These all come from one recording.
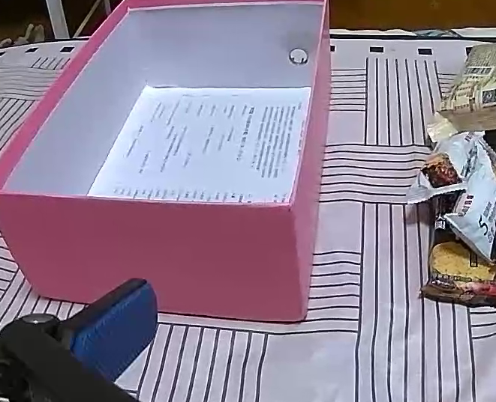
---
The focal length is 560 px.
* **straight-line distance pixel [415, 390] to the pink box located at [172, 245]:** 16.2 cm.
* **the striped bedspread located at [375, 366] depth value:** 32.1 cm.
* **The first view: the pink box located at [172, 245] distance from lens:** 31.6 cm.
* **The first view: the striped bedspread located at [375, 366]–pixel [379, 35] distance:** 43.2 cm.
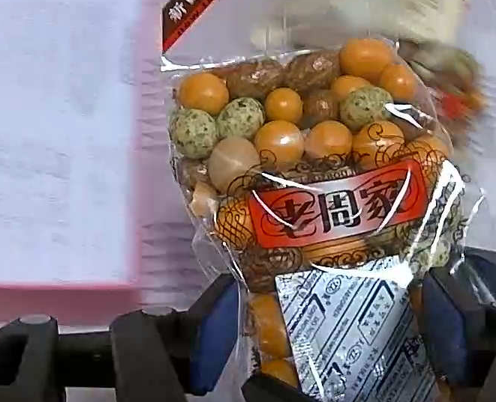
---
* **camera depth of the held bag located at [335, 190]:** 15.3 cm.
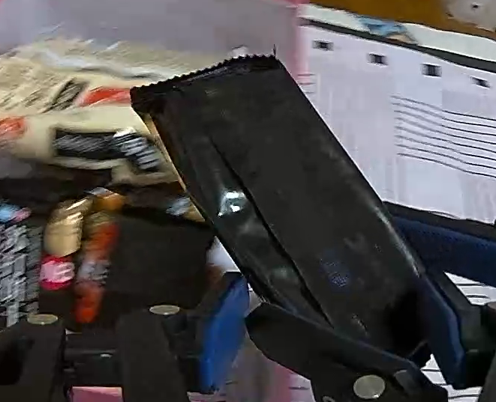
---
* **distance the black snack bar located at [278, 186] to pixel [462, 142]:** 35.8 cm.
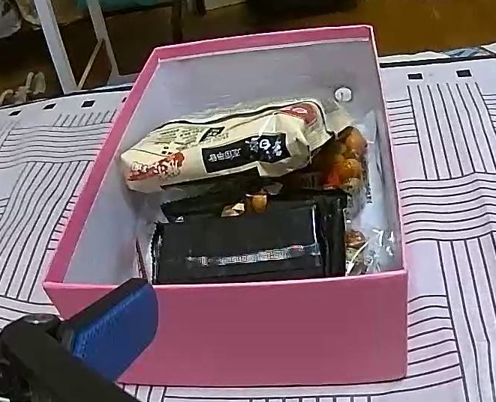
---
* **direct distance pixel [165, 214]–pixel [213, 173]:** 4.9 cm.
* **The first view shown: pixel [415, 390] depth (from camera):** 30.3 cm.
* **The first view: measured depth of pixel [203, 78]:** 55.7 cm.
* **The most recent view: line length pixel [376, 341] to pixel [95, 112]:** 45.1 cm.
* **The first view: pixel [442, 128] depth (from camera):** 44.6 cm.
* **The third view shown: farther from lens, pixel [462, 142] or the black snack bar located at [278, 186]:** Pixel [462, 142].
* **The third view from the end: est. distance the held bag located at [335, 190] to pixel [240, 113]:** 3.6 cm.
